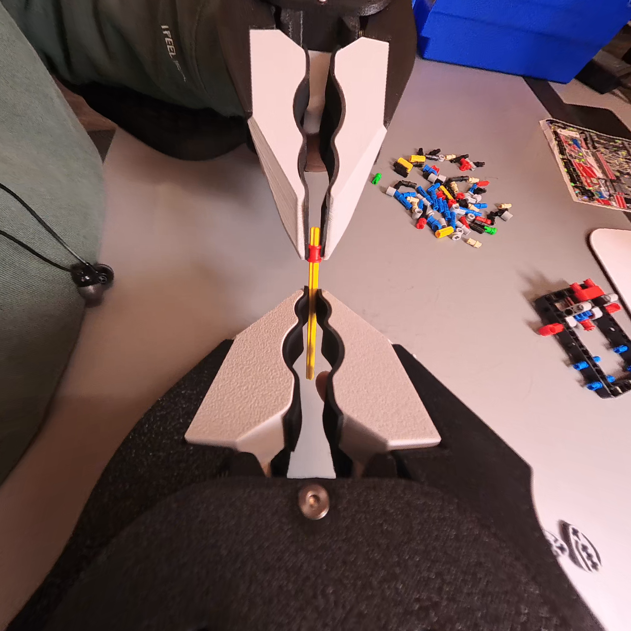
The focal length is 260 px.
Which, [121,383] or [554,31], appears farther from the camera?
[554,31]

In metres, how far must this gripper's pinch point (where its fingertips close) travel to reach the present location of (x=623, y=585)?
0.25

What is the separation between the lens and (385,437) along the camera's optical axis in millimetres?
64

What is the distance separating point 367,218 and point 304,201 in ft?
0.50

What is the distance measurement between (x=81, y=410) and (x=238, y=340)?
5.15 inches

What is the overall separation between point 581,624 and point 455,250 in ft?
0.83

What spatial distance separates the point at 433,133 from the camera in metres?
0.33

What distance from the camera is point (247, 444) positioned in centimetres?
6.4

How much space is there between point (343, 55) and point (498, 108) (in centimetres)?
40.2

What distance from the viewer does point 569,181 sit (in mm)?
324

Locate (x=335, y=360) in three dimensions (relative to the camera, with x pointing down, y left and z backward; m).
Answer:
(0.017, -0.007, -0.101)

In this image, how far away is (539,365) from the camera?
20.8 centimetres

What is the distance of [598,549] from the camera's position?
0.522 ft

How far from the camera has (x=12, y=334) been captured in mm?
131

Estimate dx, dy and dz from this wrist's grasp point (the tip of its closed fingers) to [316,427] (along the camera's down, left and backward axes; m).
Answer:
(0.085, -0.001, -0.014)

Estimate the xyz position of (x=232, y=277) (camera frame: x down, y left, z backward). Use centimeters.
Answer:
(-3.0, 6.4, -20.5)

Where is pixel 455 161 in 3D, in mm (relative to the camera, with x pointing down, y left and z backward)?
(-179, -162, -307)

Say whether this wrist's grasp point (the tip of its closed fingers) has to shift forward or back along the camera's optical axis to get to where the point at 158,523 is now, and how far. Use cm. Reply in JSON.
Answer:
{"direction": "back", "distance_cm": 10.6}

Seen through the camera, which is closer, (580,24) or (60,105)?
(60,105)

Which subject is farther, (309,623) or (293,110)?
(293,110)

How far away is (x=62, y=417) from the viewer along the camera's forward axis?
0.494ft

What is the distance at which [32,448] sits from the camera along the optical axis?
0.469ft

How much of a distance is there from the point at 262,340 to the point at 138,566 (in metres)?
0.06

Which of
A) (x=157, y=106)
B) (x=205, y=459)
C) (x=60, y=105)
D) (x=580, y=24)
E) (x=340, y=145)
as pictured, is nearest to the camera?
(x=205, y=459)

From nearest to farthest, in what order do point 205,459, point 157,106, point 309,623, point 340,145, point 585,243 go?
point 309,623 → point 205,459 → point 340,145 → point 157,106 → point 585,243

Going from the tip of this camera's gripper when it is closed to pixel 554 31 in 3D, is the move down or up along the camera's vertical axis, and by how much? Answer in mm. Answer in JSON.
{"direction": "up", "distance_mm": 394}

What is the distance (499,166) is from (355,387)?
37.6cm
